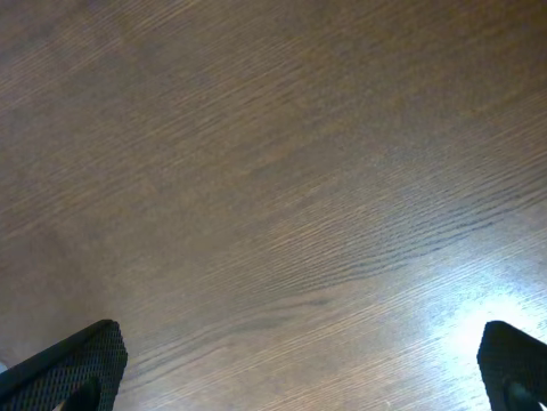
**Question:** Check: the point at (226,362) nearer than 600 mm to camera?
**Answer:** Yes

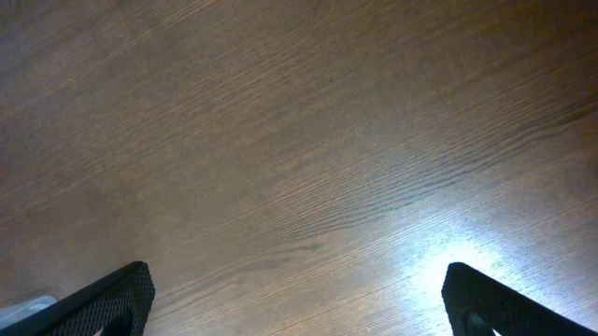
**Question:** Check: the point at (329,139) nearer than 250 mm to camera?
**Answer:** No

